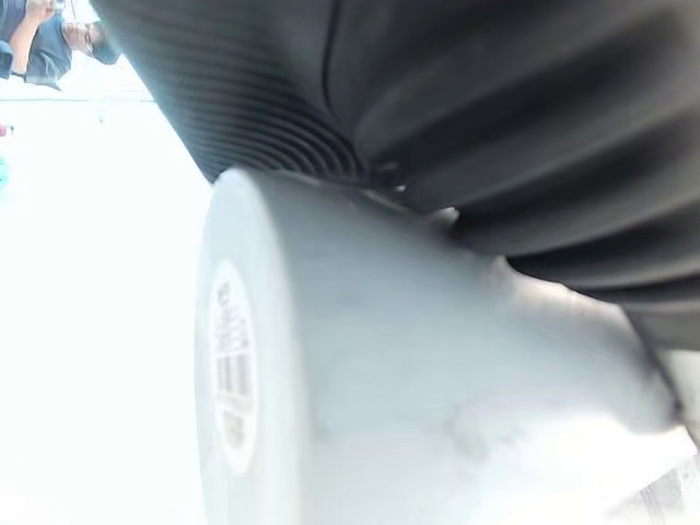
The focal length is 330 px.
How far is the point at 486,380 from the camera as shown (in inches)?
2.49

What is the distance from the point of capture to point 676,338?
74mm

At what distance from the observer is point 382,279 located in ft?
0.200

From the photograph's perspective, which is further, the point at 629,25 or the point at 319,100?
the point at 319,100

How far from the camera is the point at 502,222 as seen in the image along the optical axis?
6.1 centimetres

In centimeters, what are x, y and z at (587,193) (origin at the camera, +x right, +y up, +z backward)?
(3.7, 1.3, -5.3)

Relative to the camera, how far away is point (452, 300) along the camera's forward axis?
0.213 ft

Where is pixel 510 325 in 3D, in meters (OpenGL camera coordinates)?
(0.031, -0.011, -0.068)

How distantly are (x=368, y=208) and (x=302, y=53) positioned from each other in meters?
0.030

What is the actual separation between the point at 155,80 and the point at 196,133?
0.012 meters

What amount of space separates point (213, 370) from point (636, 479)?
0.328 ft

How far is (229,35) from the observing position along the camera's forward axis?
5.9cm

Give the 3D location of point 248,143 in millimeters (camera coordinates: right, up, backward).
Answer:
(-25, 29, -76)

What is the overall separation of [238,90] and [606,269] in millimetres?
78

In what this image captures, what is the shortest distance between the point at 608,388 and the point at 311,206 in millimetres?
77

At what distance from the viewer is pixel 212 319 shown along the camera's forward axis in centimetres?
8.0

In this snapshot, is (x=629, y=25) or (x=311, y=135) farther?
(x=311, y=135)

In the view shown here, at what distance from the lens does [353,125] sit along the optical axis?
65mm

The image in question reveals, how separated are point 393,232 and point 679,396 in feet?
0.283

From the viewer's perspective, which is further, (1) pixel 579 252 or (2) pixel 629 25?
(1) pixel 579 252

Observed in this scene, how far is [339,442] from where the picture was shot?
5.1 cm
